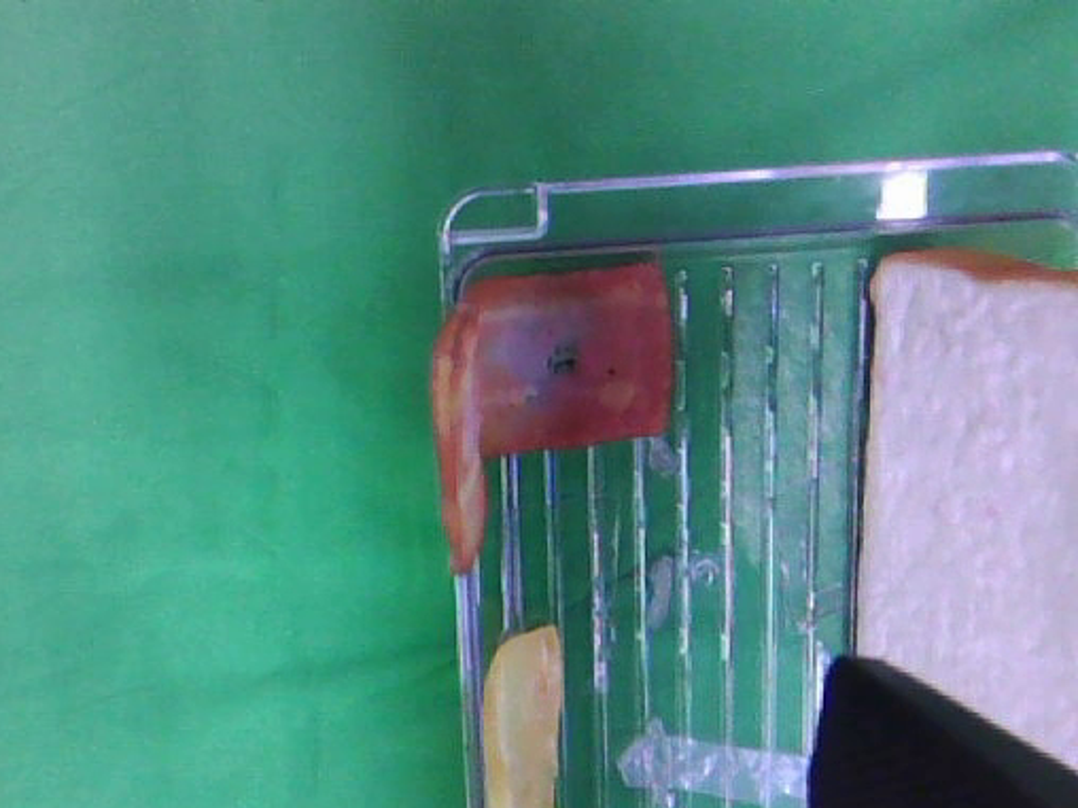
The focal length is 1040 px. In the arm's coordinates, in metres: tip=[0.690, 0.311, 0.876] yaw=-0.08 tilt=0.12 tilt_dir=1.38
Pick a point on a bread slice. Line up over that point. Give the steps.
Bread slice: pixel (966, 584)
Going straight down, the gripper lands at: (377, 445)
Error right in the image ≈ 0.125 m
Error up in the image ≈ -0.017 m
Image right, in the arm's axes = (cos(yaw), sin(yaw)) = (cos(-0.08), sin(-0.08)) = (0.997, -0.080)
Image up, in the arm's axes = (-sin(yaw), cos(yaw)) = (0.080, 0.997)
Move = error right × image right + error up × image up = 0.125 × (0.997, -0.080) + (-0.017) × (0.080, 0.997) = (0.123, -0.027) m
Goal = tip + move = (0.690, 0.311) + (0.123, -0.027) = (0.813, 0.284) m
Length of the move = √(0.123² + (-0.027)²) = 0.126 m
Lined up before moving (within 0.02 m)? 0.126 ≥ 0.02, so no
